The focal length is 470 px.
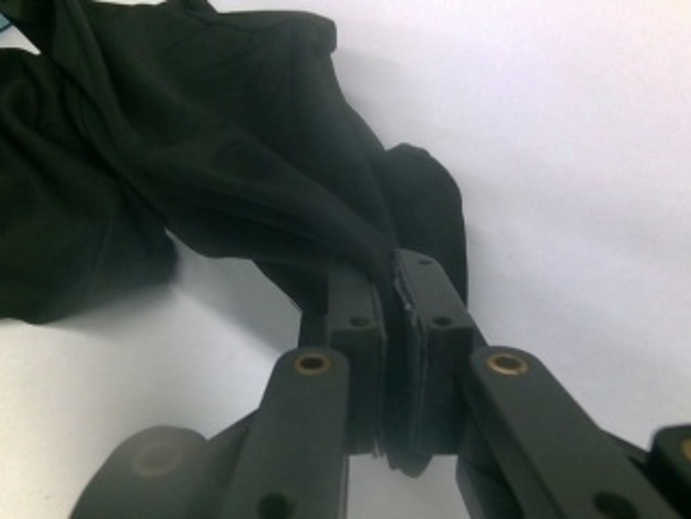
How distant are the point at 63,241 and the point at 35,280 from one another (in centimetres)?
1.9

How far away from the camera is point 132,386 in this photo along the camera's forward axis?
0.541 ft

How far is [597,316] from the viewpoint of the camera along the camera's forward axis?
150 mm

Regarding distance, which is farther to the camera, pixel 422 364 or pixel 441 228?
pixel 441 228

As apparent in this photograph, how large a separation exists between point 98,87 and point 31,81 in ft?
0.177

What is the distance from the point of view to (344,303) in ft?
0.279

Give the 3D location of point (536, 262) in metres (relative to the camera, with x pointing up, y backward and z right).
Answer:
(-0.001, -0.165, 0.067)

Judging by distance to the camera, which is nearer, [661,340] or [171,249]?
[661,340]

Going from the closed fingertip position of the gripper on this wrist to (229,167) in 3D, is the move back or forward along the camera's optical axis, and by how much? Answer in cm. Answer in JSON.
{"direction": "forward", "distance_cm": 3.5}

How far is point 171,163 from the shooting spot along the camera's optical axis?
0.161 meters

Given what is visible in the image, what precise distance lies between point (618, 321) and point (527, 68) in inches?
5.31

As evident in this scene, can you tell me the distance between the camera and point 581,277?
15.9 centimetres

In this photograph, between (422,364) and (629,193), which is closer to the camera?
(422,364)

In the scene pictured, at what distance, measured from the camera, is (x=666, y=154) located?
7.15 inches

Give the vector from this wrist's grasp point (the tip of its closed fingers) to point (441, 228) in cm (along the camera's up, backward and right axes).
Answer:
(1.6, -3.5, 2.3)

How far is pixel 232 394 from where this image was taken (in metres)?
0.157

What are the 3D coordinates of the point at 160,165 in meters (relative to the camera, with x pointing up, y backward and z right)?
(0.033, -0.163, -0.065)

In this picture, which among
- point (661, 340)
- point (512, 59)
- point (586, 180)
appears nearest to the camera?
point (661, 340)

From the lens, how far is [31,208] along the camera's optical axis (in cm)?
19.2

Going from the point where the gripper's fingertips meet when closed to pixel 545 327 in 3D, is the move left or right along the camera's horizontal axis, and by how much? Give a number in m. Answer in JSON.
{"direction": "right", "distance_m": 0.057}

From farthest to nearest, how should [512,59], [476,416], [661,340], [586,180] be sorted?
[512,59] → [586,180] → [661,340] → [476,416]

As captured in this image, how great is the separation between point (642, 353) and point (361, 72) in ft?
0.600

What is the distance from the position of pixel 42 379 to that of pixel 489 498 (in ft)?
0.567

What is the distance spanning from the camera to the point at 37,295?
7.20 inches

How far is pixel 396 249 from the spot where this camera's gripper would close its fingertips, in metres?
0.011

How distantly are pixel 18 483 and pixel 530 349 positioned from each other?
6.76 inches

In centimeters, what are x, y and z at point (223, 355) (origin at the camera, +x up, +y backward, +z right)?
(-3.4, -16.5, -4.3)
